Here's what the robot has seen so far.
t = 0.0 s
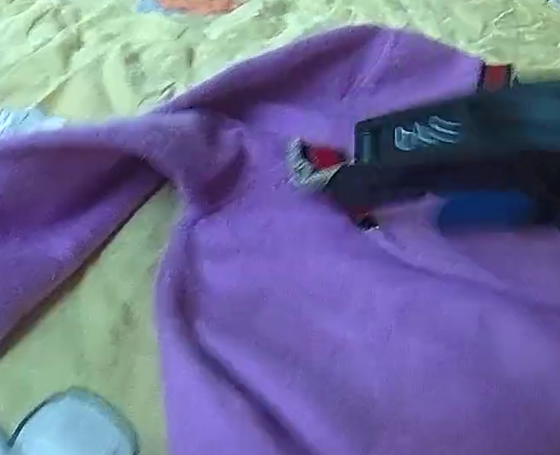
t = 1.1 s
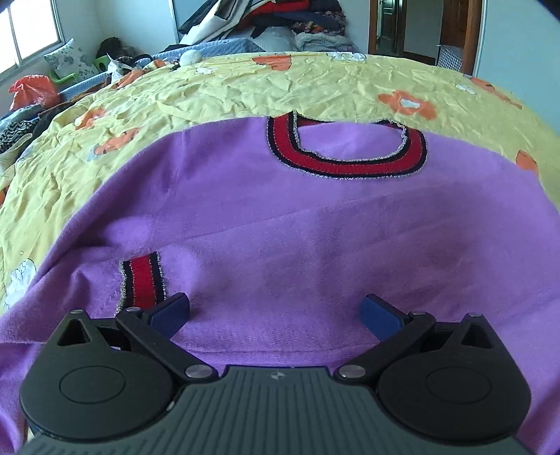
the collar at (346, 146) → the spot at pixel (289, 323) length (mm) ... 178
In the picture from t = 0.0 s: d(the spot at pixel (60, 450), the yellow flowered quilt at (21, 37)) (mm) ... 329
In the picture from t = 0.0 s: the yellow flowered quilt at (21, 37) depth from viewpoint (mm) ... 417
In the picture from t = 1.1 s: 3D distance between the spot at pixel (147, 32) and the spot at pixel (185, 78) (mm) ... 2368
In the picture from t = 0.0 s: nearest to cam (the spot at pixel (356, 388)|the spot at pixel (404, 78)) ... spot at pixel (356, 388)
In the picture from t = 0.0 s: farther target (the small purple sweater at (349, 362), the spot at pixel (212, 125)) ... spot at pixel (212, 125)
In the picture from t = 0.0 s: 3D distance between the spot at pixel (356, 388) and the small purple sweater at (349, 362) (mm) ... 12
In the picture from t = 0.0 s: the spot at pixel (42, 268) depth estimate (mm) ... 239
